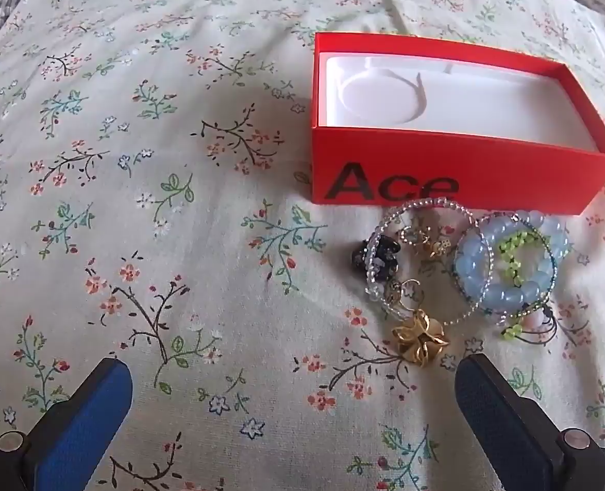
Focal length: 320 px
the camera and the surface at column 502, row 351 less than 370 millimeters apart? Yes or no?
yes
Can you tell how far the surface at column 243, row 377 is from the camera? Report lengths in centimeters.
16.2 centimeters
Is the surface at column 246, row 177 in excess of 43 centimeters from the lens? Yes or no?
no
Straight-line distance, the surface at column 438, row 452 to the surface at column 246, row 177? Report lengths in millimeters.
178 millimeters
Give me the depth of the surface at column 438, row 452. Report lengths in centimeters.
14.2 centimeters
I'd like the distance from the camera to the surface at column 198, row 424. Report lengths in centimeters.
14.8 centimeters
